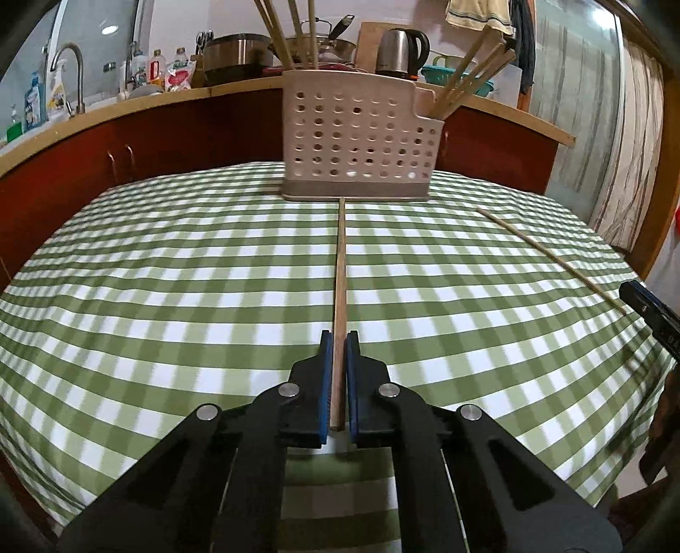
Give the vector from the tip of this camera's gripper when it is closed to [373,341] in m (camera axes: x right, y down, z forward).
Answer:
(0.018, 0.001, 0.007)

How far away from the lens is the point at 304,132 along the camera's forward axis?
239 millimetres

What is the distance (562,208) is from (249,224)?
2.076 feet

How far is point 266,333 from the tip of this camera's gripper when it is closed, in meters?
0.041

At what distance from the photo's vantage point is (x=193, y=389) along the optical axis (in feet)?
0.345

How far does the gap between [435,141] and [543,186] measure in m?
0.560

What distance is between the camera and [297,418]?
6.6cm

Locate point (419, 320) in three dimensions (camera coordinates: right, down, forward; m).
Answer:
(0.047, 0.027, 0.151)

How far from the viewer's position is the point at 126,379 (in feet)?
0.323

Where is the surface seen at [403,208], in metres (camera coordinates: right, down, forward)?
(0.072, -0.076, 0.288)

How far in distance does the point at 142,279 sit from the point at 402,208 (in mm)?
270

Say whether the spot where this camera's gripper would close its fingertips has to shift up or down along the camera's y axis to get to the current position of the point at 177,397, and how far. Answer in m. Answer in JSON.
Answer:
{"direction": "down", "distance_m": 0.025}

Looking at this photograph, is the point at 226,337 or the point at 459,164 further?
the point at 459,164

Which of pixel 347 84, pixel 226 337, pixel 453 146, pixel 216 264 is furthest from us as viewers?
pixel 453 146

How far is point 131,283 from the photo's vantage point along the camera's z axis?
6.13 inches

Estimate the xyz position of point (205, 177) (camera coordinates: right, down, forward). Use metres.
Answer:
(-0.213, -0.154, 0.355)

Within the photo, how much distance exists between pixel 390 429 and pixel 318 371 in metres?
0.034

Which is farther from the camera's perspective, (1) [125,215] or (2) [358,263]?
(1) [125,215]

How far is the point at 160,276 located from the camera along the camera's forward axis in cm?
16.6

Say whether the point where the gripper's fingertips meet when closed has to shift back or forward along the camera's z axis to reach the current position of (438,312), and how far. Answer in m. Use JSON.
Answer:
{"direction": "forward", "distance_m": 0.027}

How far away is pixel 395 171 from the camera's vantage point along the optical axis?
27.9 centimetres

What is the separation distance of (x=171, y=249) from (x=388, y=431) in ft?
0.720

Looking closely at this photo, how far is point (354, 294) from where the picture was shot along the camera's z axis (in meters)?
0.167

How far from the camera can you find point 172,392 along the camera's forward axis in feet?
0.331

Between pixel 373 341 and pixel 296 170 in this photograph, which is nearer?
pixel 373 341

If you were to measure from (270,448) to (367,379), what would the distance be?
0.042 meters

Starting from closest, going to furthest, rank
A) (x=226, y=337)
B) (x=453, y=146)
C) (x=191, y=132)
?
(x=226, y=337)
(x=453, y=146)
(x=191, y=132)
